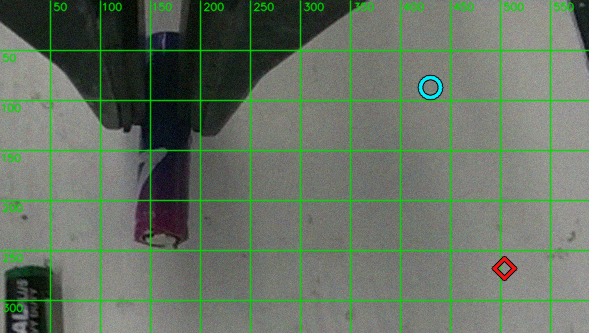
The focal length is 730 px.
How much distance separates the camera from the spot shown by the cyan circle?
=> 17.3 centimeters
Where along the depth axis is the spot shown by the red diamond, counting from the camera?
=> 15.8 centimeters
